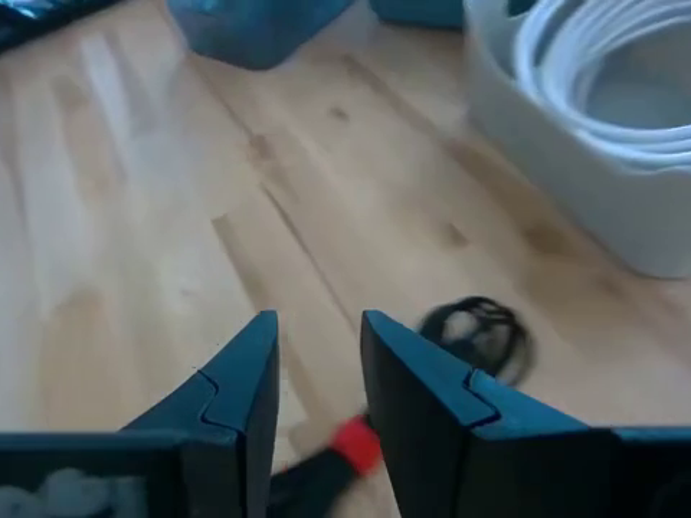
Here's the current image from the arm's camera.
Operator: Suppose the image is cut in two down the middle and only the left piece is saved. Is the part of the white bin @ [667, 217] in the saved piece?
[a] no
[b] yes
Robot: [a] no
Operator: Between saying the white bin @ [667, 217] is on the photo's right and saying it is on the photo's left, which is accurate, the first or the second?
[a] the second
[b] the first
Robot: [b] the first
